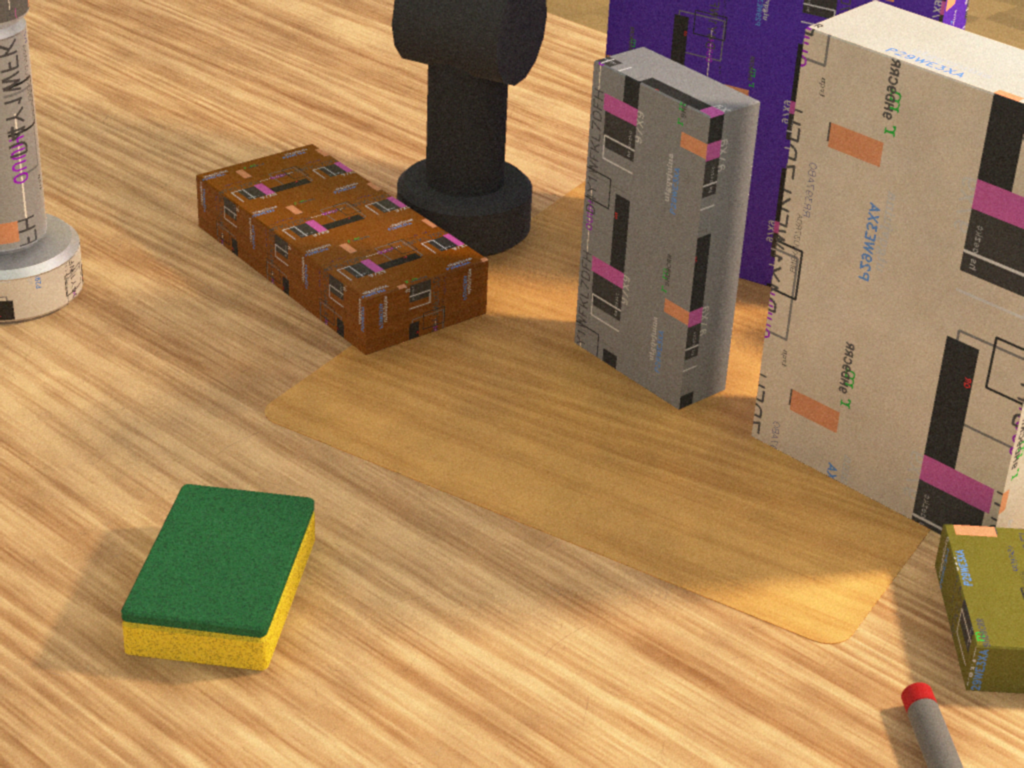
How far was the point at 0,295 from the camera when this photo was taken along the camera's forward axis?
1.053 metres

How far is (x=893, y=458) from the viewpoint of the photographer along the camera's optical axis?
36.78 inches

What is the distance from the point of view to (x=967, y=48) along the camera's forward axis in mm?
861

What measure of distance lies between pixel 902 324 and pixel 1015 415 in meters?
0.070

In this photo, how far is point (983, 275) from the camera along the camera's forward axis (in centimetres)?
85.6

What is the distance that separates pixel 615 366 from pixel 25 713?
39.9 cm

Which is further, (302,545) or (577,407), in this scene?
(577,407)

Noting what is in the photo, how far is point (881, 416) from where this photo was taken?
930 millimetres

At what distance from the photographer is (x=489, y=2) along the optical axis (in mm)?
1077

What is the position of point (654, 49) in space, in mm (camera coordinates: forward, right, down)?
(1107, 85, -199)

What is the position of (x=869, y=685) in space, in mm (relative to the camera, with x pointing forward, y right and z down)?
(834, 160, 135)

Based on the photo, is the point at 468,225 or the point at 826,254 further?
the point at 468,225

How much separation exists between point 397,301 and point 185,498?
211 millimetres

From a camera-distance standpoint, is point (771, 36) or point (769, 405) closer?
point (769, 405)

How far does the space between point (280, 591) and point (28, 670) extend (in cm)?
11.5

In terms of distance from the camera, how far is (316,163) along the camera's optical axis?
1178 mm

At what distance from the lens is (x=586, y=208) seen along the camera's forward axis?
102.7 cm
